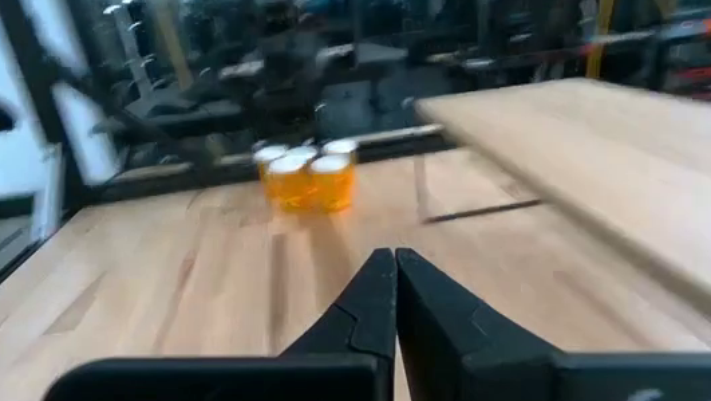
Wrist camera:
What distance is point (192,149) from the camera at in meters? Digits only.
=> 0.712
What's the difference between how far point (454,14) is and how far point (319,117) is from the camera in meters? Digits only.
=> 2.802
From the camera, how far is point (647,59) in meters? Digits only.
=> 2.863
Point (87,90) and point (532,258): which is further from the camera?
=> point (87,90)
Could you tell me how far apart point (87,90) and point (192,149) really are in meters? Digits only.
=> 0.170
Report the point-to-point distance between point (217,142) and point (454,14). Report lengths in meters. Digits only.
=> 3.064
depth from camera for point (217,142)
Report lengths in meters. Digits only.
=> 1.057
